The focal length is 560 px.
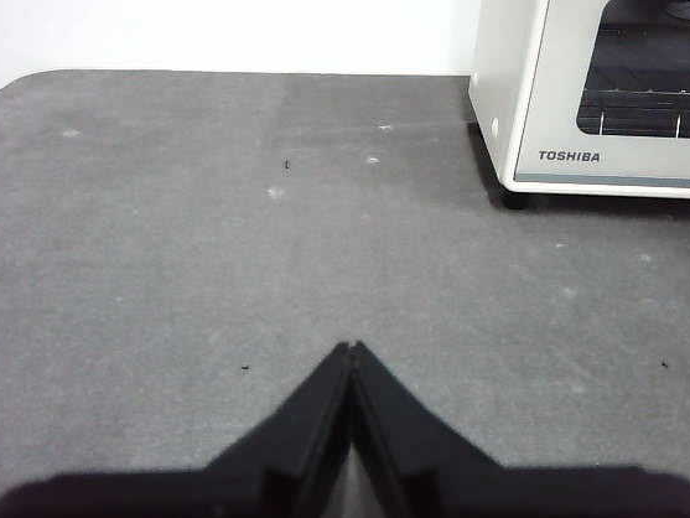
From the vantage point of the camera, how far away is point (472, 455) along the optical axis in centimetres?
8.2

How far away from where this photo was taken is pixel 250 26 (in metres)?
0.676

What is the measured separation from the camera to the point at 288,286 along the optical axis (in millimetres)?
342

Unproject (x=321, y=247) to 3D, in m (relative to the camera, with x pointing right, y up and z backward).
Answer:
(-0.016, 0.008, -0.379)

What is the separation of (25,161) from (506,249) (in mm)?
399

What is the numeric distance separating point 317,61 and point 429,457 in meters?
0.680

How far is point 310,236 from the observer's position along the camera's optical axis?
1.278 ft

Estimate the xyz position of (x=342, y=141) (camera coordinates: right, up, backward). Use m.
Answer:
(-0.002, 0.111, -0.529)

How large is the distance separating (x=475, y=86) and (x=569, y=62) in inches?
7.29

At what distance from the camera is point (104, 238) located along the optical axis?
15.06 inches

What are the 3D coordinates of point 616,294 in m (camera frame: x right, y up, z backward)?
(0.164, -0.021, -0.341)

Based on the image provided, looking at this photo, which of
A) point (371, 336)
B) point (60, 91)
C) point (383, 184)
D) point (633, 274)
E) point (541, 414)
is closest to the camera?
point (541, 414)

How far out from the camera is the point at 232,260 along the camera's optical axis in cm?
36.3

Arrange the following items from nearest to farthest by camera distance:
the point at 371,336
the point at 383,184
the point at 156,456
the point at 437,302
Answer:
1. the point at 156,456
2. the point at 371,336
3. the point at 437,302
4. the point at 383,184

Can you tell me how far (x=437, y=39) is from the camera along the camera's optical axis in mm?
684

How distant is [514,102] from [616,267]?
0.127 m

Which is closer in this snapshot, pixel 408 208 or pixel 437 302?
pixel 437 302

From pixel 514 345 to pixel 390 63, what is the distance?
1.625 feet

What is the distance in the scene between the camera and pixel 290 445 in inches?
3.36

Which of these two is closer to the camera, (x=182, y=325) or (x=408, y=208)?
(x=182, y=325)

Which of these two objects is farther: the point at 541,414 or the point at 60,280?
the point at 60,280

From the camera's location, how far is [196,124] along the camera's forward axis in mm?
557

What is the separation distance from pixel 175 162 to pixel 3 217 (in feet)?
0.447
